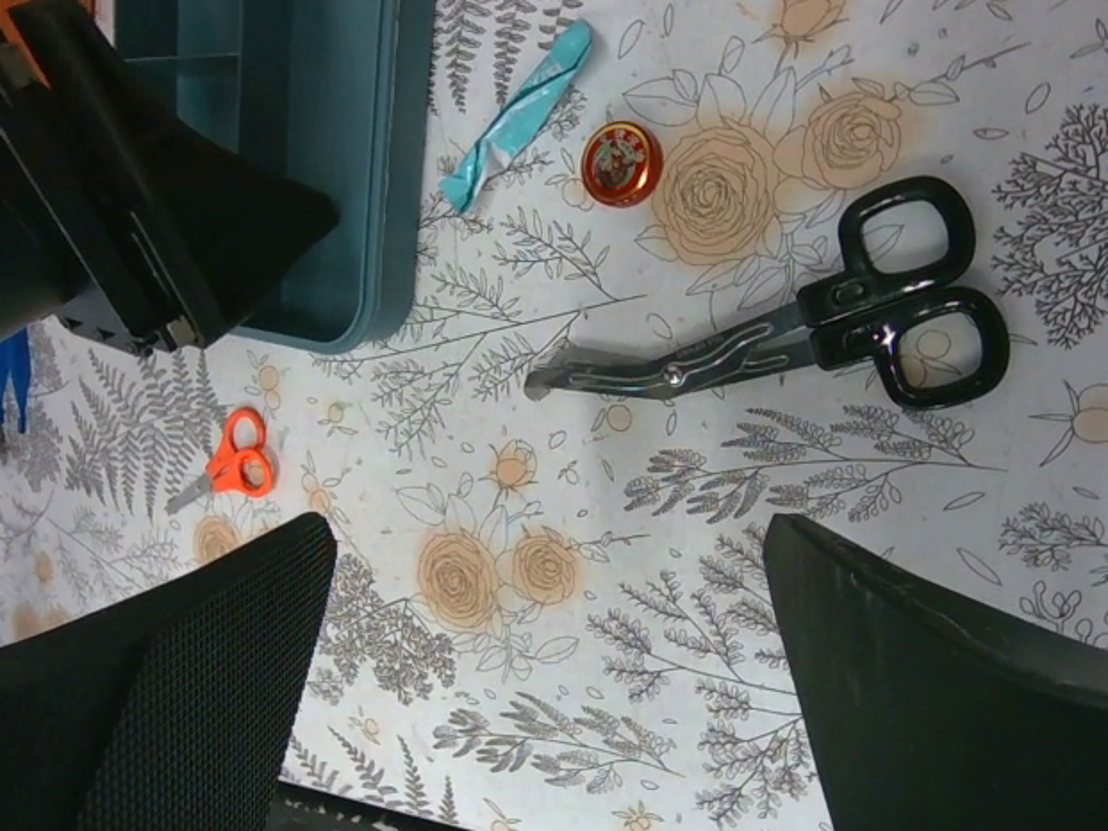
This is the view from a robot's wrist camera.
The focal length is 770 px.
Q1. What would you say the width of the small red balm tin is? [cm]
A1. 2.6

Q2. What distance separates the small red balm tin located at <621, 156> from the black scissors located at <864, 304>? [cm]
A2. 8.7

